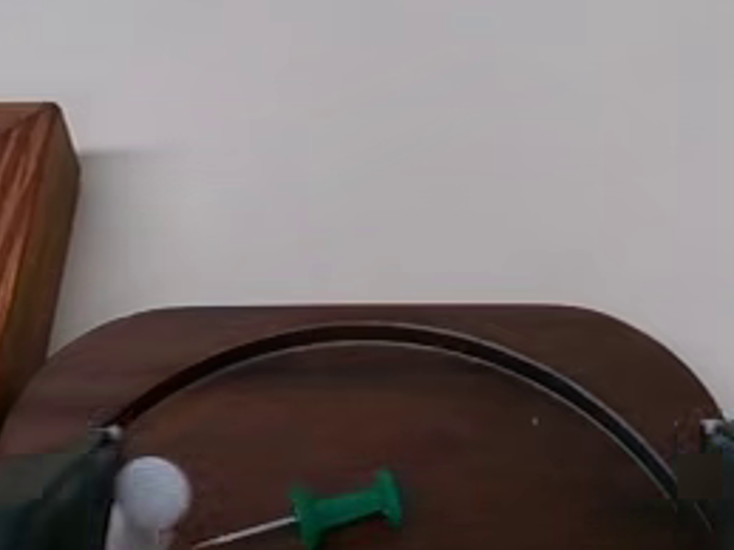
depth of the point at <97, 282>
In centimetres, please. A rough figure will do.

about 18 cm

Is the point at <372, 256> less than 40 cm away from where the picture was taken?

yep

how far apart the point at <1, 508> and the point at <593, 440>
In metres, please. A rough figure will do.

about 0.10 m

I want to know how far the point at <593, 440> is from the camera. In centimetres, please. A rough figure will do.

about 16 cm

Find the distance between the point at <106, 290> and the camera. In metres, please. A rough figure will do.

about 0.18 m

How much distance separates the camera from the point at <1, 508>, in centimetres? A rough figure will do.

about 8 cm

